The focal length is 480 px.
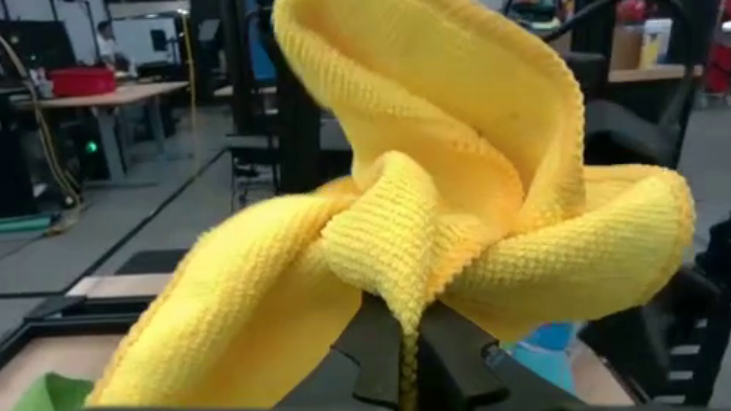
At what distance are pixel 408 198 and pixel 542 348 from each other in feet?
1.71

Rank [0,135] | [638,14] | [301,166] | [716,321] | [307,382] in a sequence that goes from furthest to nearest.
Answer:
[0,135], [638,14], [716,321], [301,166], [307,382]

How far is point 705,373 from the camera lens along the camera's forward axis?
677mm

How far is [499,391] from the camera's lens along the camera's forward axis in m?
0.06

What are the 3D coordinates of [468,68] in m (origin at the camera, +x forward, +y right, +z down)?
(0.123, 0.026, -0.034)

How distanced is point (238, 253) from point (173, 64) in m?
5.69

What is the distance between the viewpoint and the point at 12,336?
24.17 inches

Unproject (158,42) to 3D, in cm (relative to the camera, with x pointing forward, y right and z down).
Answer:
(510.6, -219.3, -172.4)

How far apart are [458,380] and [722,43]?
6238 millimetres

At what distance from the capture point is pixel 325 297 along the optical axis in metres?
0.10

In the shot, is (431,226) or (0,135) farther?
(0,135)

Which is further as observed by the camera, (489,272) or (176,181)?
(176,181)

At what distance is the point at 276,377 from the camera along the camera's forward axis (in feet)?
0.34

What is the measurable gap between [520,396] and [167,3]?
19.310 feet

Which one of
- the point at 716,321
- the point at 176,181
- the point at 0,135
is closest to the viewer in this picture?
the point at 716,321

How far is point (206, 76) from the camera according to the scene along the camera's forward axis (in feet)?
16.68

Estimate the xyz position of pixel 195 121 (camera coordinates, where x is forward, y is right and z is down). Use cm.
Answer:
(540.7, -191.7, -93.5)

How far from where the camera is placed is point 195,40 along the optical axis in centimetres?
505.2

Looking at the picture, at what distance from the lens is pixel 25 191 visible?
373.5 cm

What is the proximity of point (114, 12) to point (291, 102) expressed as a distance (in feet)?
17.77

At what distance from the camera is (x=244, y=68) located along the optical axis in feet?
3.61

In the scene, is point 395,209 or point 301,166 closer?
point 395,209

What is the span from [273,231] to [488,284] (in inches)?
1.87
